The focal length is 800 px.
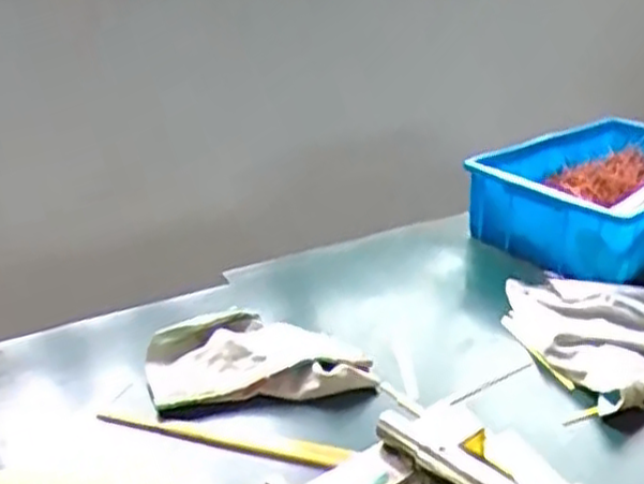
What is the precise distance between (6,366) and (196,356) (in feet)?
0.499

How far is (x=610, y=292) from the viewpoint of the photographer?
2.348 ft

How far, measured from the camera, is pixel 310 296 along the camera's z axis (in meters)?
0.847

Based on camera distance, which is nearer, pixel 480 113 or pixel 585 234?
pixel 585 234

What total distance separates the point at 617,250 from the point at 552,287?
0.070 metres

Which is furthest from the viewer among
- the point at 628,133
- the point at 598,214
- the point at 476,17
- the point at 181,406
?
the point at 476,17

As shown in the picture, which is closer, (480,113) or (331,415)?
(331,415)

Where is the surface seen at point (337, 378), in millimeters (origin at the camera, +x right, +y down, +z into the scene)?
(11, 103, 604)

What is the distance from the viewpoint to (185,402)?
23.34 inches

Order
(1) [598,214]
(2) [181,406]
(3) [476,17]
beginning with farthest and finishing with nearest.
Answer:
(3) [476,17] → (1) [598,214] → (2) [181,406]

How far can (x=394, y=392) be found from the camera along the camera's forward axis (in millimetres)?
615

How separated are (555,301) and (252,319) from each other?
276mm

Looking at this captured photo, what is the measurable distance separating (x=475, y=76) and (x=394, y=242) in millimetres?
808

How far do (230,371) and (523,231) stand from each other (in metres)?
0.352

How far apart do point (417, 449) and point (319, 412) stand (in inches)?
5.22

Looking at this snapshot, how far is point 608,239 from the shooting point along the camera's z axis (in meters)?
0.735

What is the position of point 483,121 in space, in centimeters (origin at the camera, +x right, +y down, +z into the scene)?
(34.0, -25.2, 166.6)

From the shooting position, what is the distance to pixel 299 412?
60.0 centimetres

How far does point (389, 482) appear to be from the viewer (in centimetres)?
48.7

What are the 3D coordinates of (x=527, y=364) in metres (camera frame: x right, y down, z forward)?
(0.170, 0.101, 0.652)

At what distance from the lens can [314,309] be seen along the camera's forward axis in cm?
85.1

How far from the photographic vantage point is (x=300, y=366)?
0.612 m

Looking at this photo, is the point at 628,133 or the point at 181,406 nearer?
the point at 181,406
